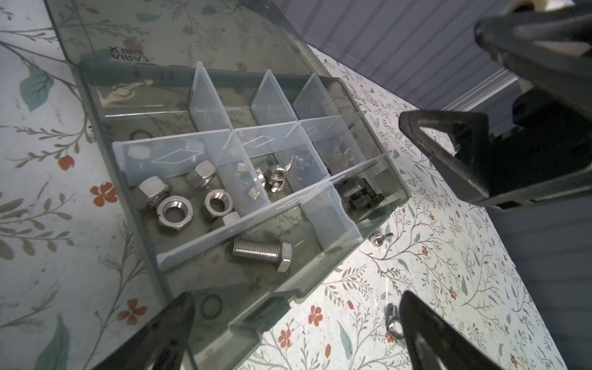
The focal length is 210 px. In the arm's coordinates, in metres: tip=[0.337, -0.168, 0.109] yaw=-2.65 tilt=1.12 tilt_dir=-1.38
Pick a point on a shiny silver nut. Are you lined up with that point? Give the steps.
Shiny silver nut: at (200, 176)
Spot straight below the gripper: (234, 311)
Offset right in the picture: about -0.050 m
Offset up in the picture: about 0.085 m
Picture right, in the arm's axes = (cos(yaw), sin(yaw)) = (cos(-2.65), sin(-2.65)) = (-0.882, -0.472)
Picture up, in the arm's axes = (-sin(yaw), cos(yaw)) = (0.472, -0.882)
Move = offset right * picture right + offset up * picture up = -0.050 * (-0.882, -0.472) + 0.085 * (0.472, -0.882) = (0.084, -0.051) m
New position = tip + move = (0.337, -0.168) + (0.084, -0.051) = (0.421, -0.219) m
Length of the move = sqrt(0.084^2 + (-0.051)^2) = 0.098 m
Lined up (within 0.02 m)? 0.098 >= 0.02, so no
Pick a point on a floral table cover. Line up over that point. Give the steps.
Floral table cover: at (79, 298)
Spot straight below the gripper: (234, 311)
Offset right in the picture: about -0.094 m
Offset up in the picture: about 0.004 m
Picture right, in the arm's axes = (cos(yaw), sin(yaw)) = (cos(-2.65), sin(-2.65)) = (-0.882, -0.472)
Picture up, in the arm's axes = (-sin(yaw), cos(yaw)) = (0.472, -0.882)
Move = offset right * picture right + offset up * picture up = -0.094 * (-0.882, -0.472) + 0.004 * (0.472, -0.882) = (0.085, 0.041) m
New position = tip + move = (0.337, -0.168) + (0.085, 0.041) = (0.422, -0.127) m
Length of the move = sqrt(0.085^2 + 0.041^2) = 0.094 m
Lined up already (within 0.02 m)? 0.094 >= 0.02, so no
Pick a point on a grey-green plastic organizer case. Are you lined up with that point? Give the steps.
Grey-green plastic organizer case: at (171, 116)
Spot straight below the gripper: (234, 311)
Offset right in the picture: about -0.087 m
Offset up in the picture: about 0.149 m
Picture right, in the arm's axes = (cos(yaw), sin(yaw)) = (cos(-2.65), sin(-2.65)) = (-0.882, -0.472)
Picture up, in the arm's axes = (-sin(yaw), cos(yaw)) = (0.472, -0.882)
Move = offset right * picture right + offset up * picture up = -0.087 * (-0.882, -0.472) + 0.149 * (0.472, -0.882) = (0.147, -0.090) m
New position = tip + move = (0.337, -0.168) + (0.147, -0.090) = (0.484, -0.258) m
Length of the move = sqrt(0.147^2 + (-0.090)^2) = 0.172 m
Lined up (within 0.02 m)? 0.172 >= 0.02, so no
